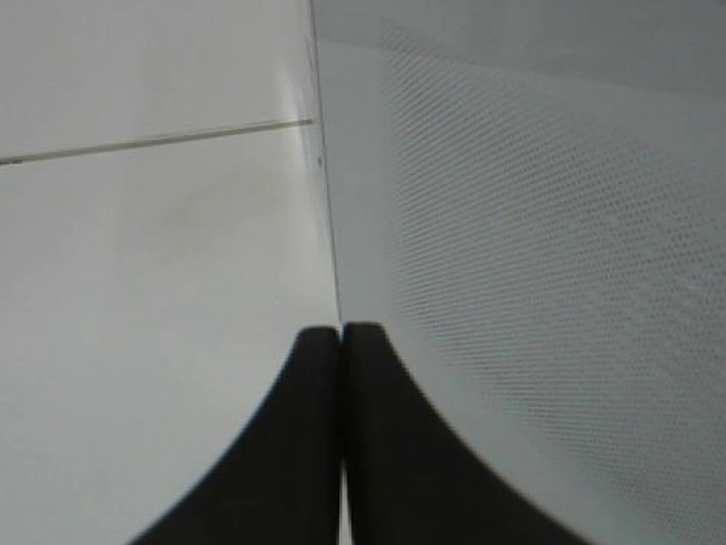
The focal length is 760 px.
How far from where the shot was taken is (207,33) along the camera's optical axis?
65.1 cm

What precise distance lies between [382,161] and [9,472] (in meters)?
0.22

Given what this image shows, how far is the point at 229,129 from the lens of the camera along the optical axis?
1.761 ft

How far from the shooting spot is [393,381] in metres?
0.10

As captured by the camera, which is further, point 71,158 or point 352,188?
point 71,158

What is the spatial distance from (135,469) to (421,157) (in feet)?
0.65

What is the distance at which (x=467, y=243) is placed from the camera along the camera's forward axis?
9.51 inches

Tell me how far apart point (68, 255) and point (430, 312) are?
10.24 inches

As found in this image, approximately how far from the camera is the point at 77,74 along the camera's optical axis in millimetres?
607

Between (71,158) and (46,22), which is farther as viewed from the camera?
(46,22)

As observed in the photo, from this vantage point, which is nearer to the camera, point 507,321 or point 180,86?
point 507,321

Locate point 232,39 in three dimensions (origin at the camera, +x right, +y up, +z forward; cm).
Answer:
(-11.3, 20.2, 64.1)

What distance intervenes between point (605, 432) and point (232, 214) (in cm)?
29.3

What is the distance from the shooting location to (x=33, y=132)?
546mm

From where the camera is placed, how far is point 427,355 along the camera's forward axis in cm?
29.8

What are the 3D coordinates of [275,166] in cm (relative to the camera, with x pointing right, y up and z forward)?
(-5.9, 7.1, 50.1)

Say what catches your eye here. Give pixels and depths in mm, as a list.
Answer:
- open microwave door (590, 263): 202 mm

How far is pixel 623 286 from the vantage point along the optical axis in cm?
19.6
